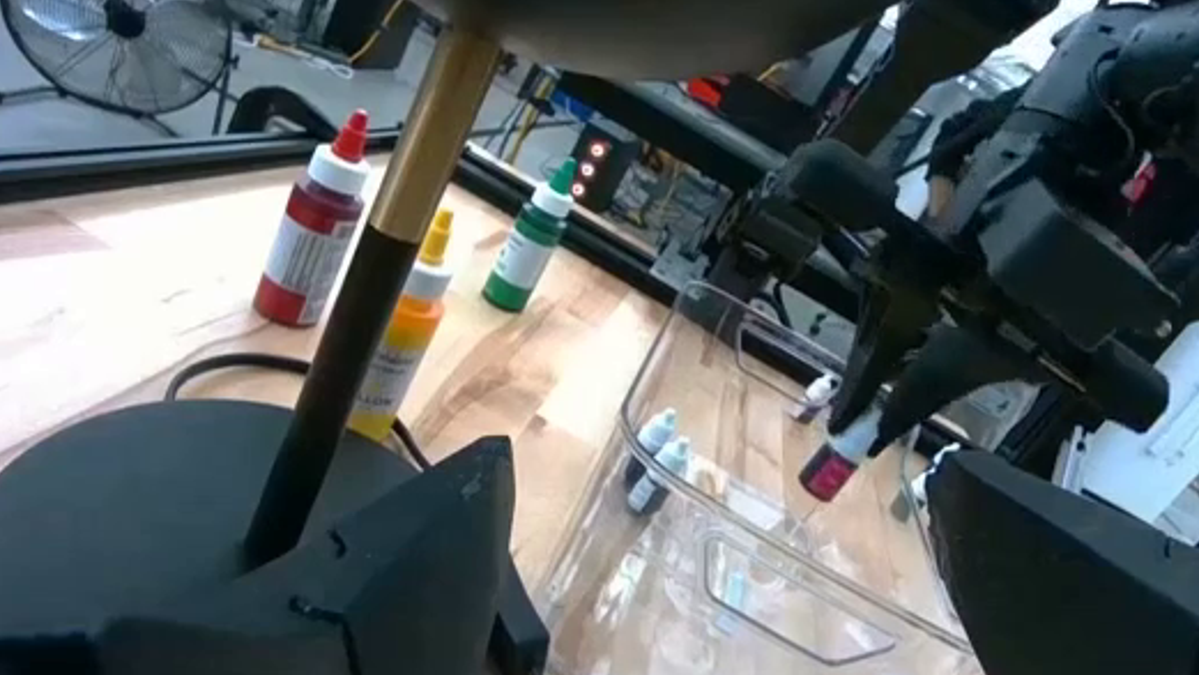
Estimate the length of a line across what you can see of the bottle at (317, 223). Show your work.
Actual size ≈ 12.5 cm
Edges: (280, 320), (362, 110)
Apparent size = √((362 - 280)² + (320 - 110)²) = 225 px
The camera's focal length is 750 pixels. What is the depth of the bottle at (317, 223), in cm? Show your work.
Depth = focal length · actual size / apparent size = 750 · 12.5 / 225 = 41.7 cm
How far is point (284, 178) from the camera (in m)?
0.574
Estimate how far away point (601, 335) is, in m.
0.626
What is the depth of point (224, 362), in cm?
35.9
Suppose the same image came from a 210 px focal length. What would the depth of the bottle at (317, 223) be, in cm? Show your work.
Depth = focal length · actual size / apparent size = 210 · 12.5 / 225 = 11.7 cm
